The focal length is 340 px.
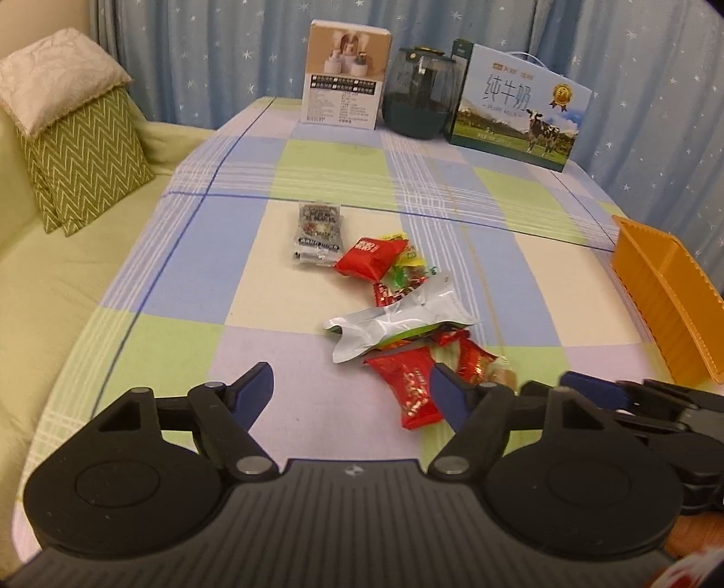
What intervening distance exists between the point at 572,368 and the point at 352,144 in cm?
43.5

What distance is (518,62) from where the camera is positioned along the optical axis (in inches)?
17.95

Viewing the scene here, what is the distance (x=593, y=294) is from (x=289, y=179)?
0.399m

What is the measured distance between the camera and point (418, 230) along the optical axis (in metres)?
0.363

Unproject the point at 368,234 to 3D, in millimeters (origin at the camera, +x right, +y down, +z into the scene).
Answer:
(15, -52, 343)

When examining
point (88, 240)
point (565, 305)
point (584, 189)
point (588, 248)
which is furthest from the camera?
point (88, 240)

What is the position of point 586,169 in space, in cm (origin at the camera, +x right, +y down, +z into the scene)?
(64.7, -32.4, 74.1)

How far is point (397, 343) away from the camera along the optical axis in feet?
0.768

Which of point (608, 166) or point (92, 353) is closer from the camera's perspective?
point (92, 353)

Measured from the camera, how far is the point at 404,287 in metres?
0.271

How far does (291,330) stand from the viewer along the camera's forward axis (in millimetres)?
250

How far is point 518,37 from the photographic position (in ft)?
1.781

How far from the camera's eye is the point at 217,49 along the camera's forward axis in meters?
0.854

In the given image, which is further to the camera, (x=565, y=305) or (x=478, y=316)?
(x=565, y=305)

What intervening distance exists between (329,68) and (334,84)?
0.030 meters

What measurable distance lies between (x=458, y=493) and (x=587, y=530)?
0.026 metres

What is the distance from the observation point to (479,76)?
48.5 cm

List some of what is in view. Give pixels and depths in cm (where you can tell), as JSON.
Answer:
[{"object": "small box", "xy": [345, 75], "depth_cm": 49.1}, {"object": "dark glass jar", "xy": [419, 93]}, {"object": "orange bin", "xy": [670, 299]}, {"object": "milk carton box", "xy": [516, 106], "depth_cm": 51.7}, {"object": "red packet", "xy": [414, 389], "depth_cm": 19.9}, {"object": "silver pouch", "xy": [398, 319], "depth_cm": 23.9}]
